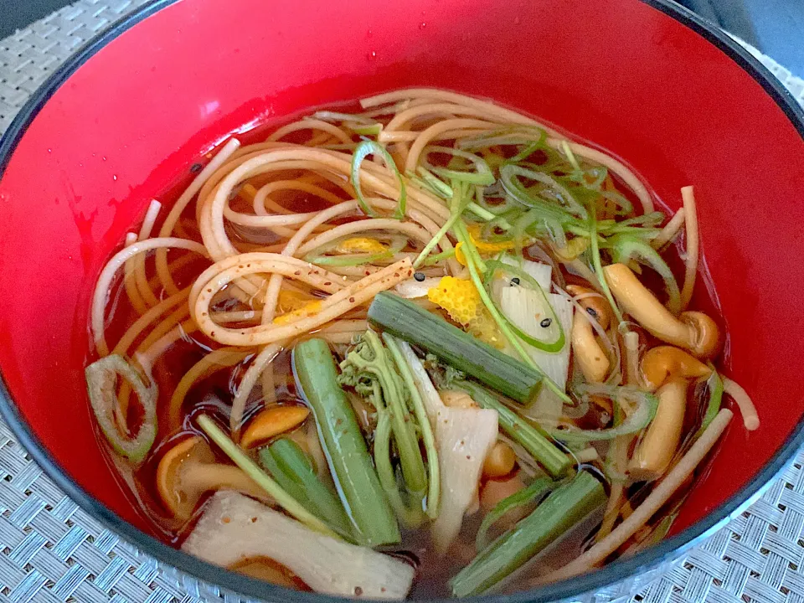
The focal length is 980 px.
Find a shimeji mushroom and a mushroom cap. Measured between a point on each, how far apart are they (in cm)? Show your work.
Shimeji mushroom: at (668, 409), depth ≈ 17.5 cm
Mushroom cap: at (198, 477), depth ≈ 17.1 cm
Gap in the image plane ≈ 8.3 cm
Depth gap = 17.5 - 17.1 = 0.4 cm
Total distance = √(gap in the image plane² + depth gap²) = √(8.3² + 0.4²) = 8.3 cm
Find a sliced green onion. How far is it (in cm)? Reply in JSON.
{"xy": [495, 312], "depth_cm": 18.1}
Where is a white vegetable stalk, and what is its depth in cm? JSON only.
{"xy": [455, 452], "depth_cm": 16.9}
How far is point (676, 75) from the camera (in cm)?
19.5
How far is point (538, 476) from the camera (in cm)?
17.0
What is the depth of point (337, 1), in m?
0.21
